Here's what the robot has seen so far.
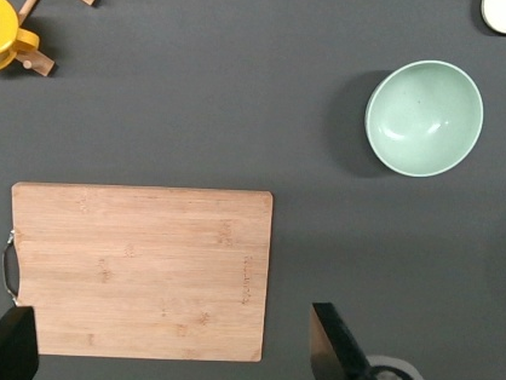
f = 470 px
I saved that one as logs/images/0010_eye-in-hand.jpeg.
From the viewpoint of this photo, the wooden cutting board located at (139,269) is 60.8cm away.
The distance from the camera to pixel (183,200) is 59.0cm.
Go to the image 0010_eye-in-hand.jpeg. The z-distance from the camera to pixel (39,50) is 53.4cm.
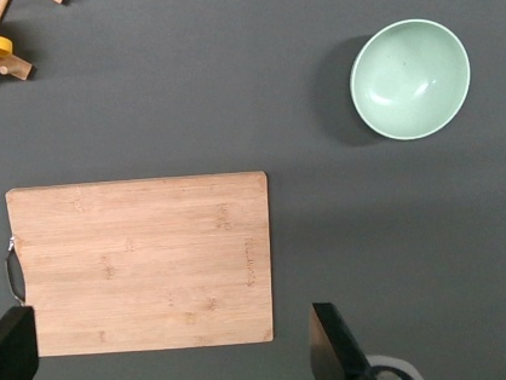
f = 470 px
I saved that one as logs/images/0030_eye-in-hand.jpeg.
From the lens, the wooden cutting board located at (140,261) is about 60.8cm away.
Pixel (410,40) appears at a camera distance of 55.7cm.
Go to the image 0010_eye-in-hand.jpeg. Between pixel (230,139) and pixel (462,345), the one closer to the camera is pixel (230,139).
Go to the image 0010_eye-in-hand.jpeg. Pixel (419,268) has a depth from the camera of 66.3cm.
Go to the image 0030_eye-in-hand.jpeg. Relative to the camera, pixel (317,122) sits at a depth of 59.5cm.
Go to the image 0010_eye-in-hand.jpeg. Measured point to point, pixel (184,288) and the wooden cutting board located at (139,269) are 6.4cm apart.
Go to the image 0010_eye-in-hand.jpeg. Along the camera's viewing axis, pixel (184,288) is 62.2cm out.
